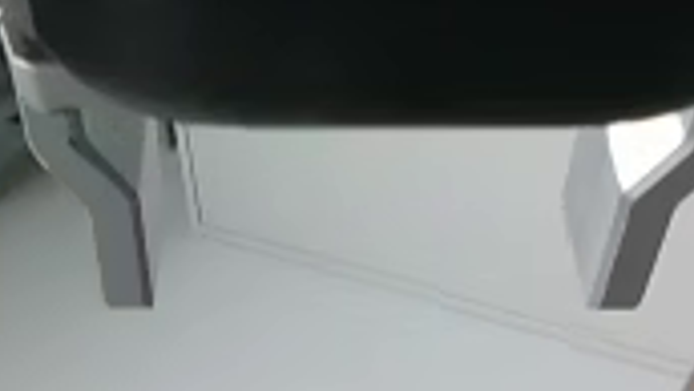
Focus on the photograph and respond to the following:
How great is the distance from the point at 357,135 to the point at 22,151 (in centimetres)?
78.6

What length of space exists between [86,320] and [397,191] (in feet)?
1.63

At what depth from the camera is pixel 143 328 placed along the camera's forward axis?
69.63 inches

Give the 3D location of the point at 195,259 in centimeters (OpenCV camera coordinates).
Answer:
(-23.7, 10.1, 191.0)

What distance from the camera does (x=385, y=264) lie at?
1.79 metres

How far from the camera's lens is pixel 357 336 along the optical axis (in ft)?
5.66

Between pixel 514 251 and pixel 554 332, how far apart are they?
130 millimetres

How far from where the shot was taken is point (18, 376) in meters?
1.69

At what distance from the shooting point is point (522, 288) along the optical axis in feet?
5.51

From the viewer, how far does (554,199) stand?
1579 mm

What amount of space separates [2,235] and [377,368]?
72.1 centimetres

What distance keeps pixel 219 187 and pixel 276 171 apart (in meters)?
0.12

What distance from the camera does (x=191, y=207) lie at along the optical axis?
1.95 metres

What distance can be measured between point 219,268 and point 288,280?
0.12 metres

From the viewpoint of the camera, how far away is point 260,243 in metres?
1.91

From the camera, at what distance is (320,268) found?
6.149 feet

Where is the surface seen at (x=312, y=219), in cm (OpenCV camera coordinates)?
(-5.1, 3.6, 182.1)

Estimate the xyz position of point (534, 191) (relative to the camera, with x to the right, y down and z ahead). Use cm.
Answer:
(24.0, -0.5, 158.9)
